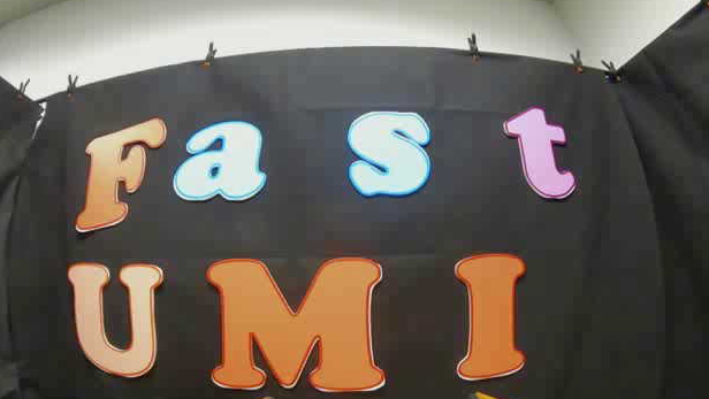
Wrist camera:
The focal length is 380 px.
- What's farther from the viewpoint: the spot at pixel <588, 45> or the spot at pixel <388, 87>?
- The spot at pixel <588, 45>.
- What's farther from the viewpoint: the spot at pixel <523, 132> or the spot at pixel <579, 297>?
- The spot at pixel <523, 132>.
- What's farther from the viewpoint: the spot at pixel <238, 193> or the spot at pixel <455, 334>?
- The spot at pixel <238, 193>.
- Judging from the image, how far is the spot at pixel <588, 45> from the spot at pixel <388, 87>? I need it in cm.
- 180.4 cm.
- Need depth of the spot at pixel <159, 353> from the camera. I need it in cm.
- 67.5 cm.
